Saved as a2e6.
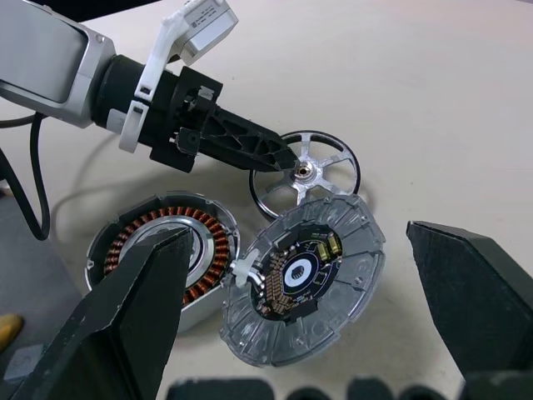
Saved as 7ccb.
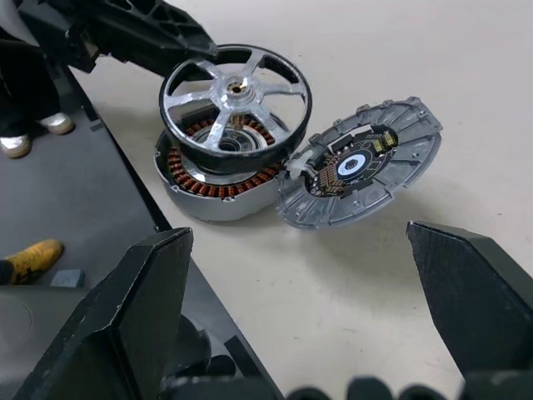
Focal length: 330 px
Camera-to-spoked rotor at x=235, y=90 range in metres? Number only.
0.181
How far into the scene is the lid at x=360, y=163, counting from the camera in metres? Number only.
0.168
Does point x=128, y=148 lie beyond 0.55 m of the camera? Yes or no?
No.
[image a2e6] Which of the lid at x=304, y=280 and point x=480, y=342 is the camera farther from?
lid at x=304, y=280
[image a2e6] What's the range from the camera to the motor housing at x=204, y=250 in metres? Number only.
0.204
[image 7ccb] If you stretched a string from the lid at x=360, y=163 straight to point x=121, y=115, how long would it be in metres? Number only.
0.213
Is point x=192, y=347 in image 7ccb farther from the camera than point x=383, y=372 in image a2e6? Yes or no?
Yes.
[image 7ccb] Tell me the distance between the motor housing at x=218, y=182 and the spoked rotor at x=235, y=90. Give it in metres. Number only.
0.057
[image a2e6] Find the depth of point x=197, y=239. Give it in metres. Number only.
0.209
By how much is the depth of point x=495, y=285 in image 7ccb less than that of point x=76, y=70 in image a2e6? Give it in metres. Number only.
0.126
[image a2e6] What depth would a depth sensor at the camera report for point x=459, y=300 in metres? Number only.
0.077
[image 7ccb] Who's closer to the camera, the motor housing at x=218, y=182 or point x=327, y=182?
point x=327, y=182
